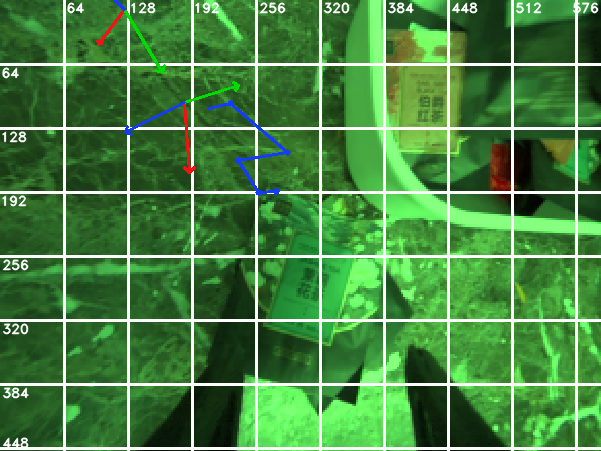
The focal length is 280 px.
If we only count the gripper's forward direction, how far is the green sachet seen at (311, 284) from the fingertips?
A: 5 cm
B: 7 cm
A: 5 cm
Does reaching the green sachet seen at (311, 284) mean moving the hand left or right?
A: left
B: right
A: left
